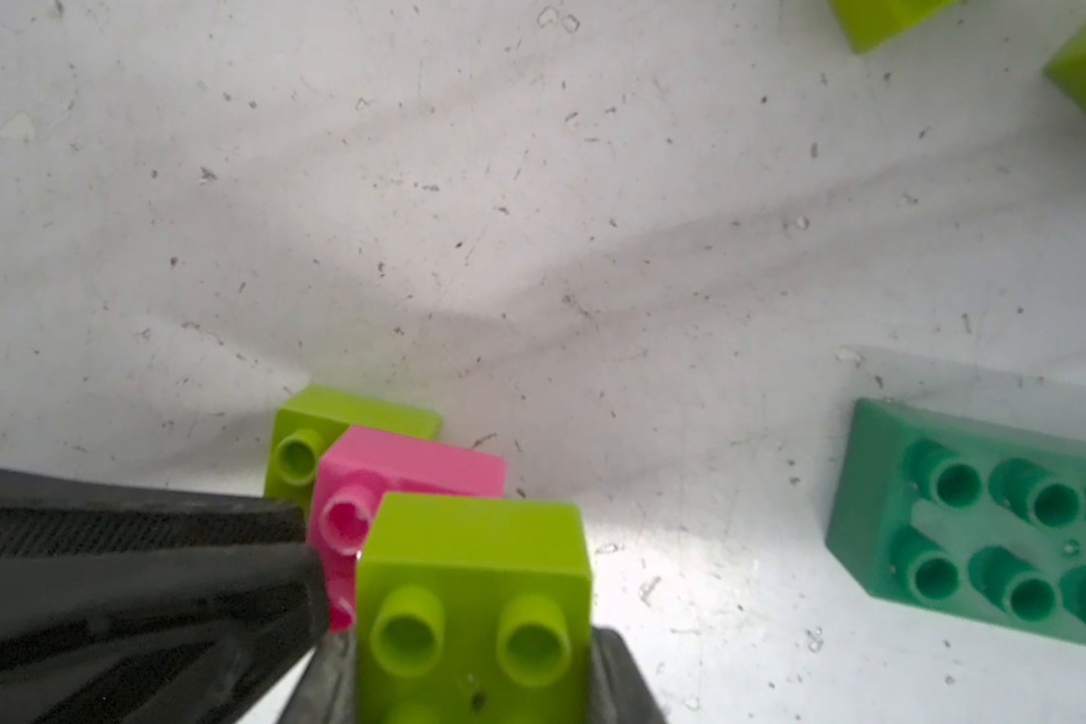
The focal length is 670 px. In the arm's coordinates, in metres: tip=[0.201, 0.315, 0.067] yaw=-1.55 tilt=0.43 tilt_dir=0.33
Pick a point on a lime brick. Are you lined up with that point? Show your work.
Lime brick: at (476, 574)
Where the gripper would land: (483, 666)
Offset right in the image: about 0.000 m
Offset up in the image: about 0.016 m
Image right, in the arm's axes = (cos(yaw), sin(yaw)) = (cos(-1.55), sin(-1.55)) = (0.021, -1.000)
Image up, in the arm's axes = (-sin(yaw), cos(yaw)) = (1.000, 0.021)
Move = offset right * image right + offset up * image up = 0.000 * (0.021, -1.000) + 0.016 * (1.000, 0.021) = (0.016, 0.000) m
Goal = tip + move = (0.201, 0.315) + (0.016, 0.000) = (0.217, 0.315) m
Distance to move = sqrt(0.016^2 + 0.000^2) = 0.016 m
Lined up (within 0.02 m)? 0.016 < 0.02, so yes
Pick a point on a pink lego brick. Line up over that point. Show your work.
Pink lego brick: at (377, 463)
Where the gripper would land: (483, 666)
Offset right in the image: about -0.022 m
Offset up in the image: about 0.020 m
Image right, in the arm's axes = (cos(yaw), sin(yaw)) = (cos(-1.55), sin(-1.55)) = (0.021, -1.000)
Image up, in the arm's axes = (-sin(yaw), cos(yaw)) = (1.000, 0.021)
Move = offset right * image right + offset up * image up = -0.022 * (0.021, -1.000) + 0.020 * (1.000, 0.021) = (0.020, 0.022) m
Goal = tip + move = (0.201, 0.315) + (0.020, 0.022) = (0.221, 0.337) m
Distance to move = sqrt(0.020^2 + 0.022^2) = 0.030 m
Lined up before the move (within 0.02 m)? 0.030 >= 0.02, so no
